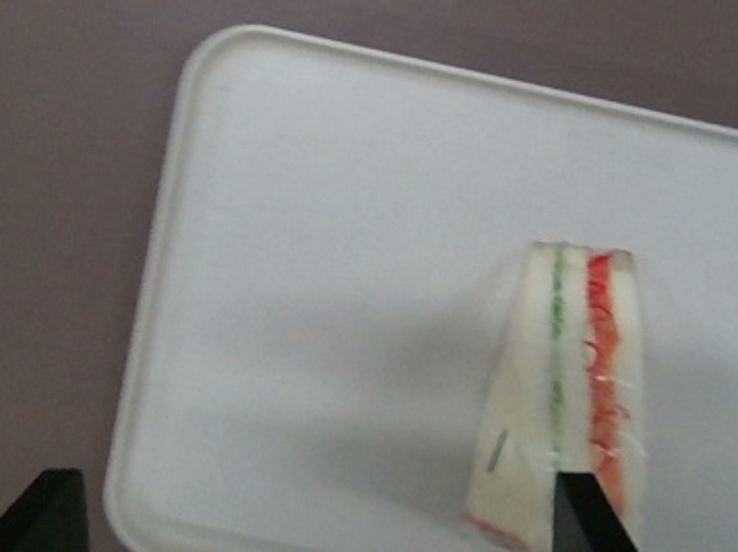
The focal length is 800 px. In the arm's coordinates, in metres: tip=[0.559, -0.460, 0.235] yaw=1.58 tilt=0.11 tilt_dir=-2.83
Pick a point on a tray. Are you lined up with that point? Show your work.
Tray: pixel (360, 195)
Where the gripper would land: (374, 305)
Offset right in the image ≈ -0.007 m
Offset up in the image ≈ 0.053 m
Image right, in the arm's axes = (cos(yaw), sin(yaw)) = (cos(1.58), sin(1.58)) = (-0.009, 1.000)
Image up, in the arm's axes = (-sin(yaw), cos(yaw)) = (-1.000, -0.009)
Move = offset right × image right + offset up × image up = -0.007 × (-0.009, 1.000) + 0.053 × (-1.000, -0.009) = (-0.053, -0.007) m
Target = tip + move = (0.559, -0.460) + (-0.053, -0.007) = (0.506, -0.467) m
Length of the move = √((-0.053)² + (-0.007)²) = 0.053 m
Lined up (within 0.02 m)? 0.053 ≥ 0.02, so no
